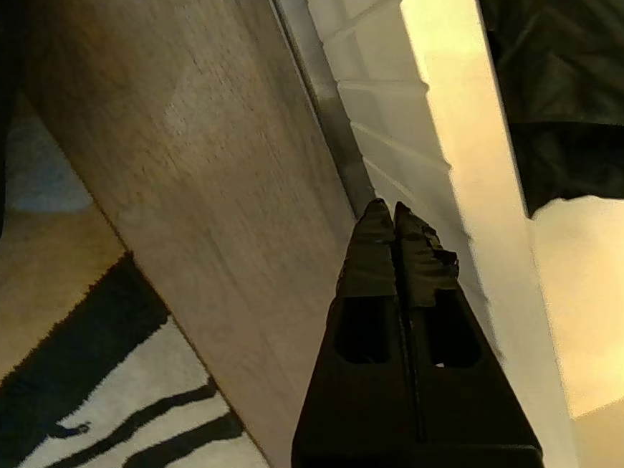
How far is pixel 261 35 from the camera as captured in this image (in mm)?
492

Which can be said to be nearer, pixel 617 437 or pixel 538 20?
pixel 538 20

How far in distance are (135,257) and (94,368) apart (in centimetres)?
15.1

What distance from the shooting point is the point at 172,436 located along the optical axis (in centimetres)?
61.6

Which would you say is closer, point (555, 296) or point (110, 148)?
point (555, 296)

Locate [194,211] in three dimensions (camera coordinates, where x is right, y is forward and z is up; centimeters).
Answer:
(-13.3, 53.9, 2.5)

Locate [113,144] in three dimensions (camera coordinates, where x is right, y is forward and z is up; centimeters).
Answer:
(-21.0, 50.9, 9.5)

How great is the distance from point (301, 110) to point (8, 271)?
368mm

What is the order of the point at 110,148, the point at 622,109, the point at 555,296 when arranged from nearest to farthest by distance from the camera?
1. the point at 622,109
2. the point at 555,296
3. the point at 110,148

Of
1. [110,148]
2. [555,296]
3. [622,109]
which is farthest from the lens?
[110,148]

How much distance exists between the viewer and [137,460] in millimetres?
618

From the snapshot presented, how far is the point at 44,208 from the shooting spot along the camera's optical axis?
1.693 feet

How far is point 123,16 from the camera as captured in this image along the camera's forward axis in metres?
0.47

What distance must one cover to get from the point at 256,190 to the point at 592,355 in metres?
0.38

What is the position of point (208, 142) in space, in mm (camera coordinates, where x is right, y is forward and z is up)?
(-113, 520, 100)

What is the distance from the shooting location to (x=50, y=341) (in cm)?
55.7

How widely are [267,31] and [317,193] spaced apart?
0.18 metres

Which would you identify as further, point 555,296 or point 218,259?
point 218,259

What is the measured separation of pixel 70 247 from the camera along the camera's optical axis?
20.91 inches

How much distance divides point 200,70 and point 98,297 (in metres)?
0.28

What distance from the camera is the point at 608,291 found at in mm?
276

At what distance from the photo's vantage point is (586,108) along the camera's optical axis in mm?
153

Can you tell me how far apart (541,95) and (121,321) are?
1.748 ft
